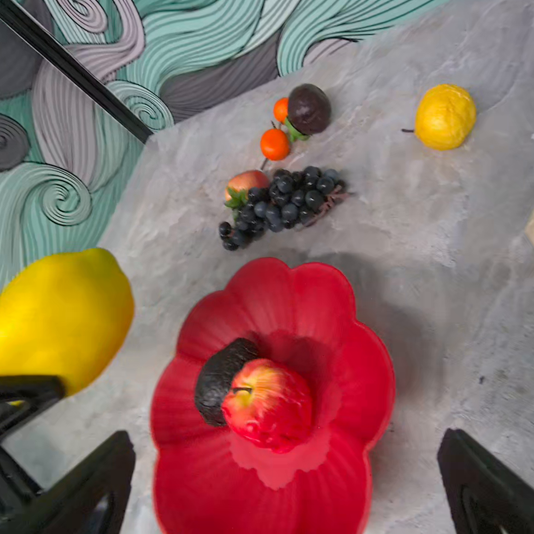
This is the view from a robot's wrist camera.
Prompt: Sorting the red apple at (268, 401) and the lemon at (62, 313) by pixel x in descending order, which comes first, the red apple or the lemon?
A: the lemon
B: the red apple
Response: B

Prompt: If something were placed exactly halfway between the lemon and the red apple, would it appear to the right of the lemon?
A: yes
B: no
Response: A

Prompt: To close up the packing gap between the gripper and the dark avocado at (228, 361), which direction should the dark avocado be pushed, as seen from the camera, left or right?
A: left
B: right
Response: B

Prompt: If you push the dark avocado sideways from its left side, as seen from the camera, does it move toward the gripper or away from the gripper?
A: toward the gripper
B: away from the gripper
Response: A

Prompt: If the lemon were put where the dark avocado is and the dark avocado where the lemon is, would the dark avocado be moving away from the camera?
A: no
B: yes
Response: A

